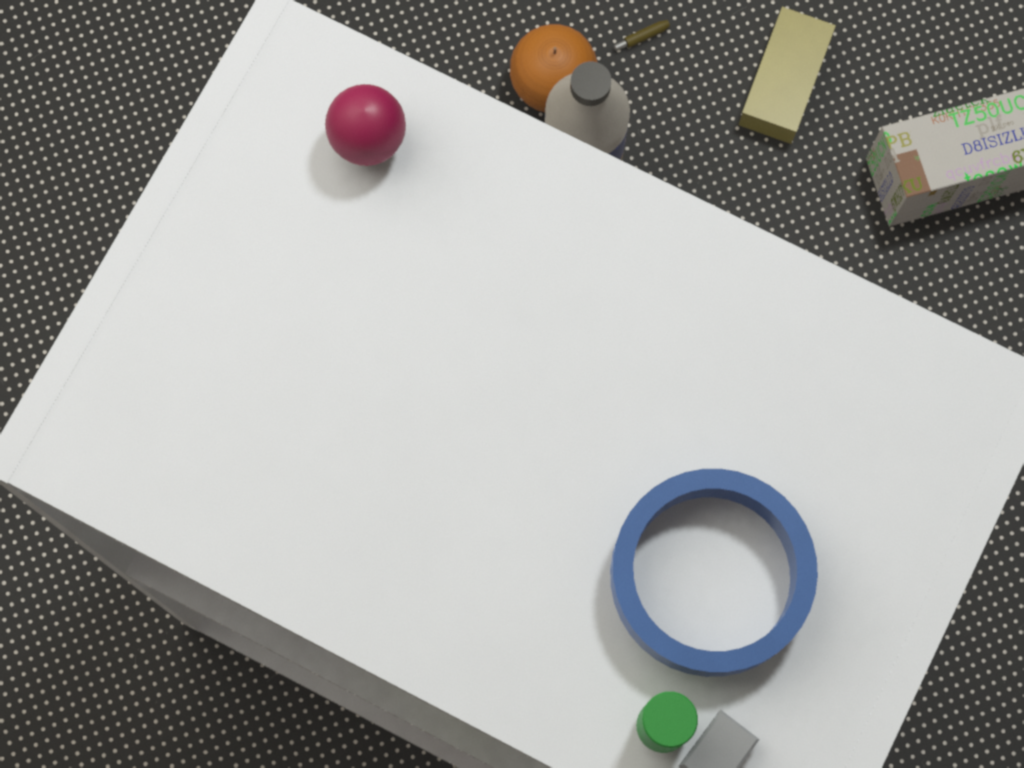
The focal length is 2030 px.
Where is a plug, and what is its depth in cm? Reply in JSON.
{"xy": [643, 35], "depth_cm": 170.0}
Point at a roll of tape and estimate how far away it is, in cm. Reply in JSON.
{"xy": [750, 498], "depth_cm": 95.1}
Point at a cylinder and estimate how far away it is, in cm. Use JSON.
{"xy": [667, 722], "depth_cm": 90.6}
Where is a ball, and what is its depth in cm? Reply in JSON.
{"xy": [365, 124], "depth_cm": 97.5}
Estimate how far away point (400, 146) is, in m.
1.01
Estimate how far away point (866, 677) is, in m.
0.95
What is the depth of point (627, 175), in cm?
101.1
